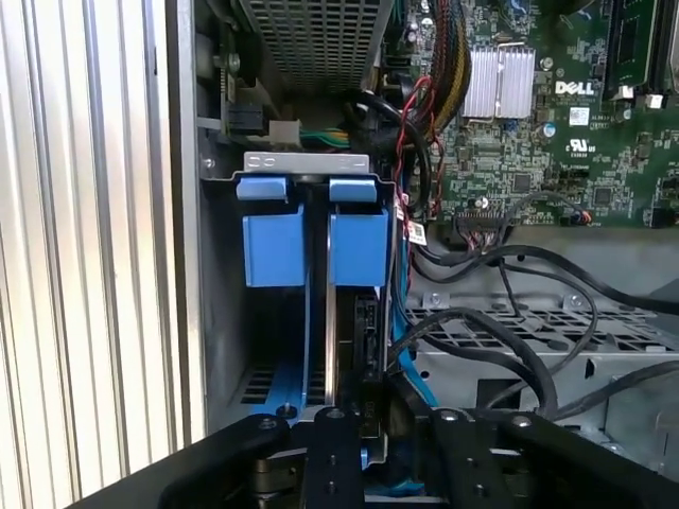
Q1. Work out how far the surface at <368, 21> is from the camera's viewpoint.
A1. 154 mm

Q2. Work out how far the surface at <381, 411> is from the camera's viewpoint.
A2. 150 mm

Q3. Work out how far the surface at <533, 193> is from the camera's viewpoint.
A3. 281 mm

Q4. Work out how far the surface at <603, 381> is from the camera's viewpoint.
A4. 221 mm

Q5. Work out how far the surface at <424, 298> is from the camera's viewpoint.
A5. 307 mm

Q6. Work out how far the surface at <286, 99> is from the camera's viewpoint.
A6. 264 mm

